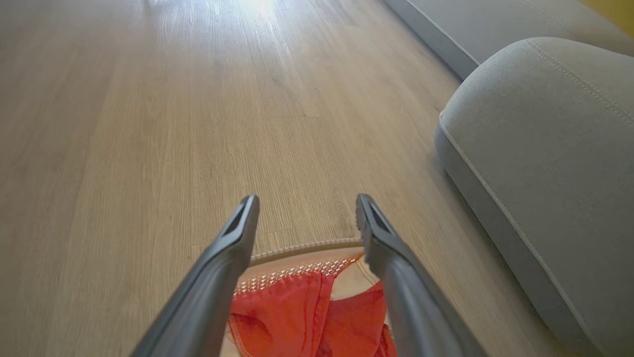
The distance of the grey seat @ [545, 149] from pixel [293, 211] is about 17.7 in.
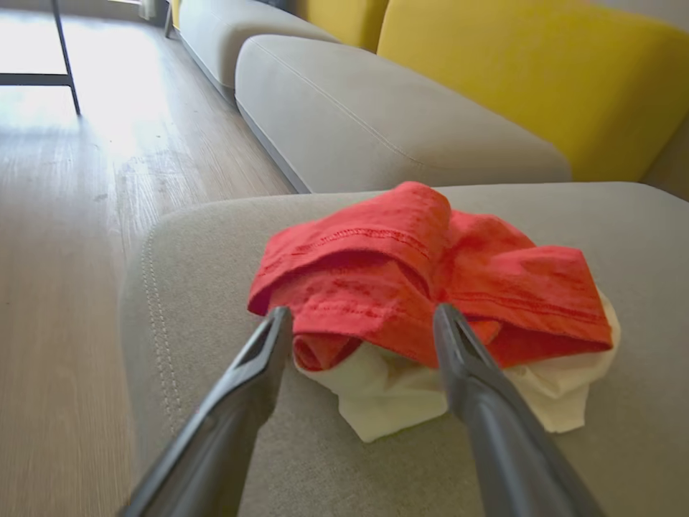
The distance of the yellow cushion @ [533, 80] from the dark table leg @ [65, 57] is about 55.8 in.
